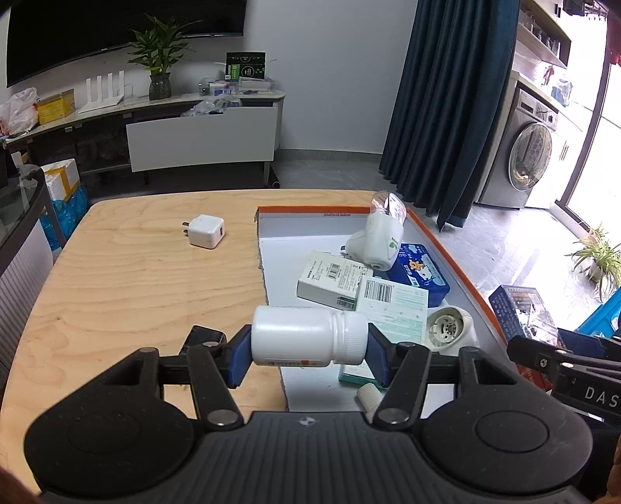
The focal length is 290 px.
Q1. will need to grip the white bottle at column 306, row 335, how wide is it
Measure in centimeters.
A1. 3 cm or so.

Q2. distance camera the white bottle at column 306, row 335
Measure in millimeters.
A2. I'd estimate 131 mm.

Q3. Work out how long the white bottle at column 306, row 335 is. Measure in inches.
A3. Roughly 2 in.

